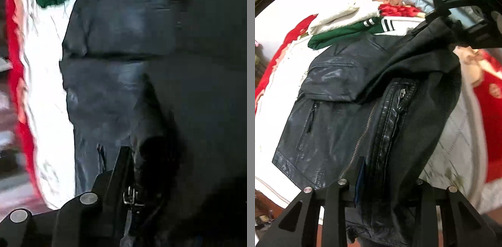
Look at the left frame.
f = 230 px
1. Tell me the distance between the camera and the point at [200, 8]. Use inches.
4.3 in
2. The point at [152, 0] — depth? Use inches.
5.6 in
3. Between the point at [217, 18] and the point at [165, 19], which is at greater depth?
the point at [165, 19]
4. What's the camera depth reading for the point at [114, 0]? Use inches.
6.6 in
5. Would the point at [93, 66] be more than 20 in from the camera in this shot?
no
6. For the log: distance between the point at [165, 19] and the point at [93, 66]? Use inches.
3.0 in
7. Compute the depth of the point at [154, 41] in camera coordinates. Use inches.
5.7 in
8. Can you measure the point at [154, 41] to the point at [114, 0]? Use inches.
2.3 in
